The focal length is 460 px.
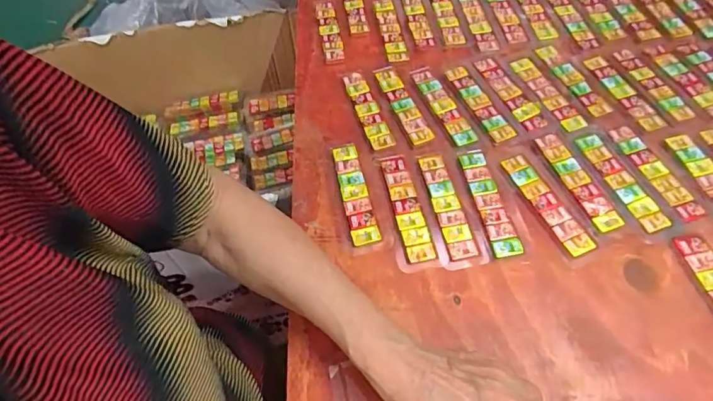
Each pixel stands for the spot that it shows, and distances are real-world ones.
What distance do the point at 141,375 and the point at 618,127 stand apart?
494mm

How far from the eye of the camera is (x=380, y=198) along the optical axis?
464mm

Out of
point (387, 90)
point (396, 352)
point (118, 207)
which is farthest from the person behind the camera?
point (387, 90)

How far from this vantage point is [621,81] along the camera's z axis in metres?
0.530

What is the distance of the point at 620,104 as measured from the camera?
0.511m

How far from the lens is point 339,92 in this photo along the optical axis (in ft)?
1.819

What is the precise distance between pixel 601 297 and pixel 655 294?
0.047 meters

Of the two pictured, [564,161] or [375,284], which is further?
[564,161]

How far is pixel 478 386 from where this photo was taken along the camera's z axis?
314 millimetres

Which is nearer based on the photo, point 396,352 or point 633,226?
point 396,352

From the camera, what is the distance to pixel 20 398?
0.198 meters

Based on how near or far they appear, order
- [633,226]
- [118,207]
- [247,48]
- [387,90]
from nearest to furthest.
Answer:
1. [118,207]
2. [633,226]
3. [387,90]
4. [247,48]

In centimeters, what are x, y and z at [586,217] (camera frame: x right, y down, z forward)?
(21.7, 1.6, 43.6)

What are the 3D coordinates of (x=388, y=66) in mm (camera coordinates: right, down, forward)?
(39, -162, 560)

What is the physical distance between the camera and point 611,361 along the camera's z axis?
0.370 metres

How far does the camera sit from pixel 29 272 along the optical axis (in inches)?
8.43

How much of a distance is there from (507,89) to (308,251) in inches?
12.57

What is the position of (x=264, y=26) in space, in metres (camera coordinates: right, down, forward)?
(-0.160, -0.304, 0.806)

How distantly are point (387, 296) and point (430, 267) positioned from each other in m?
0.048

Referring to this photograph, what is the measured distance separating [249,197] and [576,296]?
290 mm

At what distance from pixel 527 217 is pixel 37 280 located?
0.384 meters

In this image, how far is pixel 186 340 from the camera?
313 millimetres
